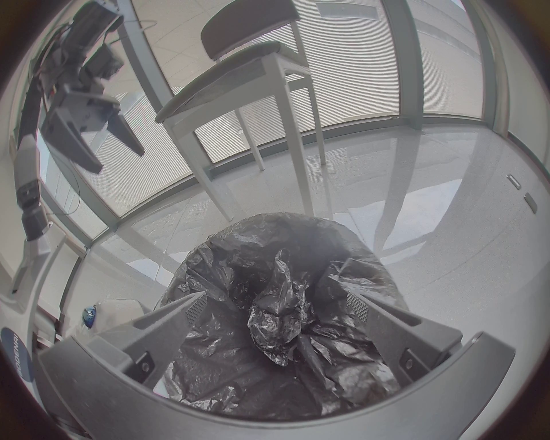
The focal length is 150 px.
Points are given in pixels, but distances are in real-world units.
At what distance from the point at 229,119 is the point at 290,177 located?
0.57 meters

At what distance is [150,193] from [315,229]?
1.49 m

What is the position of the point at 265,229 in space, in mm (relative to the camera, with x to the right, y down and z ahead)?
(-10, 11, 167)

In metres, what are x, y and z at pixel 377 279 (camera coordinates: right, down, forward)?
(0.073, 0.042, 0.088)

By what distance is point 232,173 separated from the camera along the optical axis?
88.9 cm

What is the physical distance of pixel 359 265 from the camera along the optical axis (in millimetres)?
99

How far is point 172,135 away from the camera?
33.3 cm

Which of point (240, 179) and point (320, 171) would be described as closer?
point (320, 171)

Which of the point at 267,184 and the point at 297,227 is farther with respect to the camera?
the point at 267,184

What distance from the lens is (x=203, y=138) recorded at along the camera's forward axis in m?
0.85

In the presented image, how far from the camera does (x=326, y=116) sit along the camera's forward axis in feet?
2.61

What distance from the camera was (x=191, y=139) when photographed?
78.3cm

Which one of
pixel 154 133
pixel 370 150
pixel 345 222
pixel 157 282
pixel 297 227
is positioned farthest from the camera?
pixel 154 133

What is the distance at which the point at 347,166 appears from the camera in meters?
0.59

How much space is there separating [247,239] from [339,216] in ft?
1.17

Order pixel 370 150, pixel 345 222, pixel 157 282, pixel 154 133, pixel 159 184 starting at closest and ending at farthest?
pixel 345 222 < pixel 157 282 < pixel 370 150 < pixel 154 133 < pixel 159 184

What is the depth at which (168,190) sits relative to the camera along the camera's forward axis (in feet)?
3.33

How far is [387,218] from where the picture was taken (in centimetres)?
36.9

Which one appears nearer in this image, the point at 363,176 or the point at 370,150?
the point at 363,176

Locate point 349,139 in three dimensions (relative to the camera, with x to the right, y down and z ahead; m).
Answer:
(0.442, -0.473, 0.748)

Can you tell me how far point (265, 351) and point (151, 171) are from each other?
1.37 m

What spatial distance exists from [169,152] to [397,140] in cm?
146.1

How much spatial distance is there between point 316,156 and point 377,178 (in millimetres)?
341
